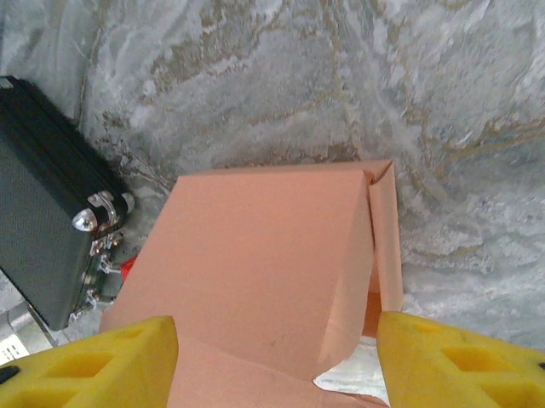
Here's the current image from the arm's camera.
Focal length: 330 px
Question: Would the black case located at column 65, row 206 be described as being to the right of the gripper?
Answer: no

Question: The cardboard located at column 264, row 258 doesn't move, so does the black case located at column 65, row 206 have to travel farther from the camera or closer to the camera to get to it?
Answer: closer

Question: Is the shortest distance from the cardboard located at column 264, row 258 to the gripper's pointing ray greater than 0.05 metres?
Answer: no

